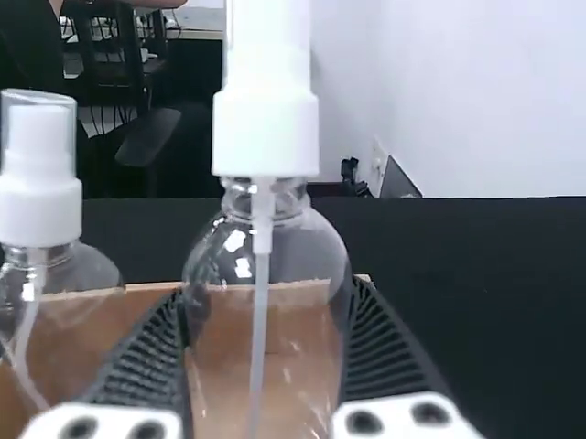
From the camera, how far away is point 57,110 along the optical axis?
0.382 ft

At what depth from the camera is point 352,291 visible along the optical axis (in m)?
0.113

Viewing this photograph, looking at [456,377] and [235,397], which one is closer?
[235,397]

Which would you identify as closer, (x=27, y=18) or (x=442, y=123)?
(x=27, y=18)

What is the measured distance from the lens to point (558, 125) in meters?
0.627

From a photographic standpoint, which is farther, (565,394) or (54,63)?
(54,63)

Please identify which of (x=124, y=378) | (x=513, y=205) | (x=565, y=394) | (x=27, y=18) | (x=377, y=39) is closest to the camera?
(x=124, y=378)

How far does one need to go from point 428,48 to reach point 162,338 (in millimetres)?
1104

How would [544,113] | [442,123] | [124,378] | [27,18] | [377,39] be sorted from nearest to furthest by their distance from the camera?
1. [124,378]
2. [27,18]
3. [544,113]
4. [442,123]
5. [377,39]

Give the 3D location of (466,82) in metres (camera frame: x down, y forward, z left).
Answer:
(-0.275, 0.872, -0.373)

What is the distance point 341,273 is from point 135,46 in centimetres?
111.2

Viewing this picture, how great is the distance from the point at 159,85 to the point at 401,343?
4.283 ft

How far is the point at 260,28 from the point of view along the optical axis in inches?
3.54

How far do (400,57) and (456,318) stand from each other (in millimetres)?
1106

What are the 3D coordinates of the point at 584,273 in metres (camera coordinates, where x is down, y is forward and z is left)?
(0.040, 0.284, -0.202)

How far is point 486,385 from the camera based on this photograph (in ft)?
0.687

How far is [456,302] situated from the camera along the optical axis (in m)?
0.259

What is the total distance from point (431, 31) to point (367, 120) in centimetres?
48.3

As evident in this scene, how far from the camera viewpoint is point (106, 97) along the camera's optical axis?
1.101 metres

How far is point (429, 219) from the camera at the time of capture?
13.27 inches

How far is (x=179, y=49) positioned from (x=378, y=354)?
1.605 metres

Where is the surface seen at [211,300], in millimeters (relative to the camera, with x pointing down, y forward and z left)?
(22, 105, 19)

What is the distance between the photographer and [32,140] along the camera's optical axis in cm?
11.4
